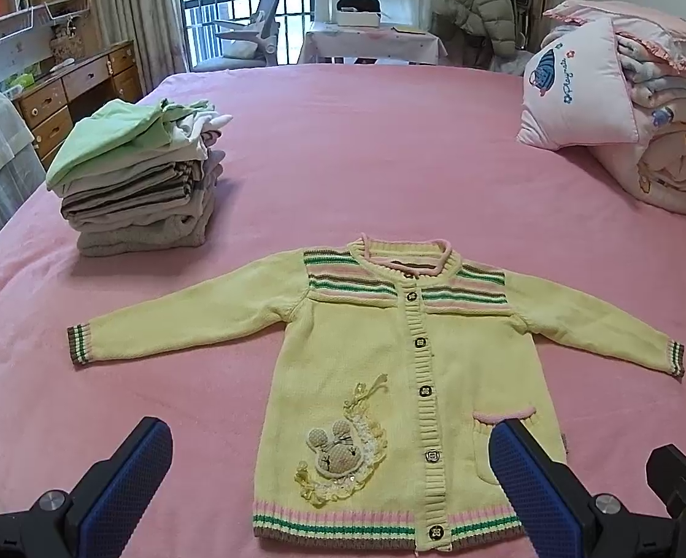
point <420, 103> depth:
1.065 m.
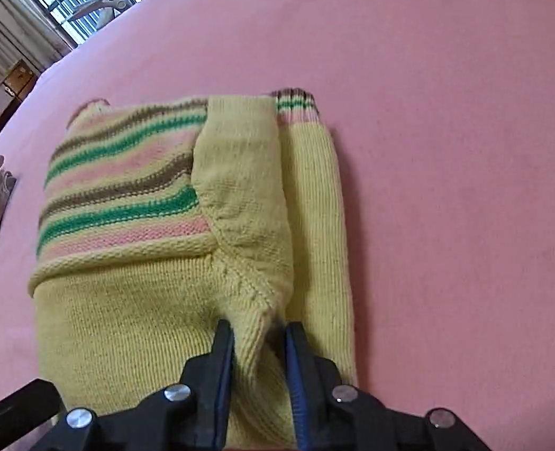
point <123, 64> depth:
0.482 m.
